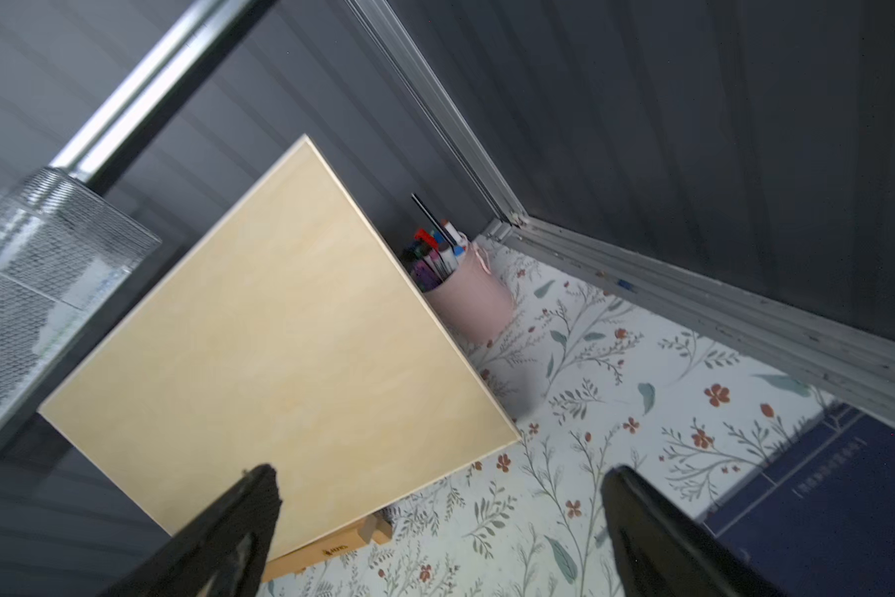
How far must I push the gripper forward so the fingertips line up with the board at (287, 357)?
18.8 centimetres.

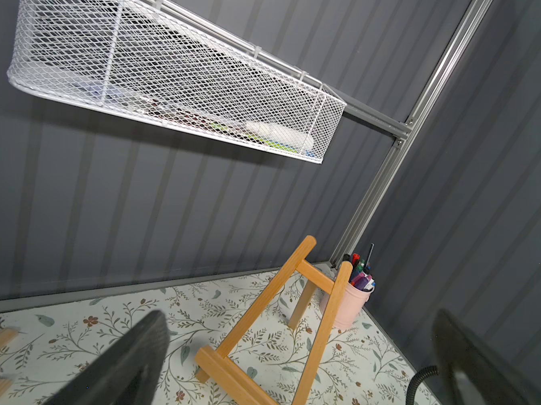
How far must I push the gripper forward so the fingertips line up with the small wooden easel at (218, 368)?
16.9 centimetres.

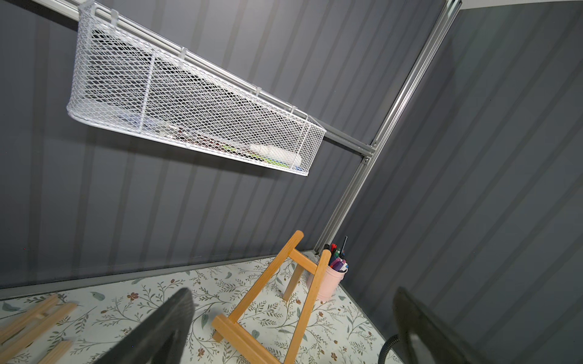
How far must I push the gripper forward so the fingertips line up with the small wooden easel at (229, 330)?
17.0 centimetres.

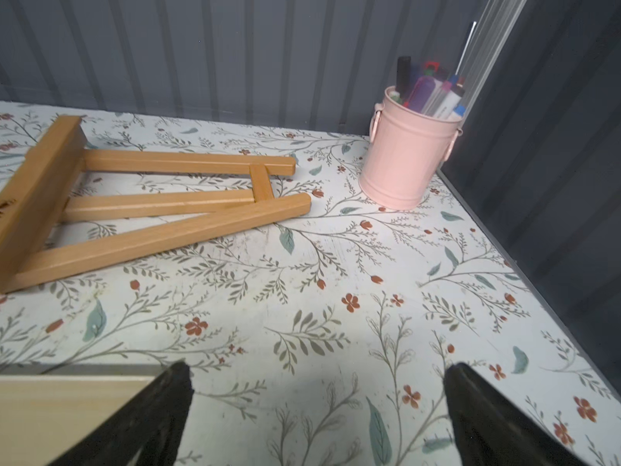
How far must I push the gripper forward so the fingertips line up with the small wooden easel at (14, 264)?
8.6 centimetres.

